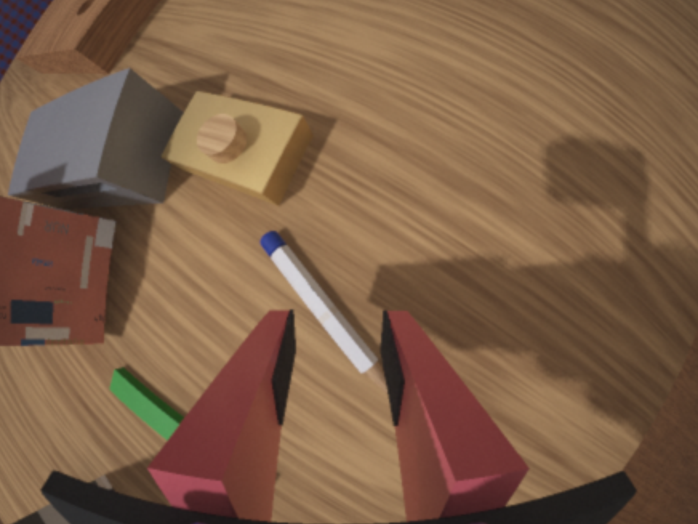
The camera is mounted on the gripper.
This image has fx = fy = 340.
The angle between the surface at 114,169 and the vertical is 0 deg.
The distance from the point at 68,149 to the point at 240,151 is 9.3 centimetres.
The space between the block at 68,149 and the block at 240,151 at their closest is 0.9 centimetres.
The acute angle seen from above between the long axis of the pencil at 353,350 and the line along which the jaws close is 50 deg.
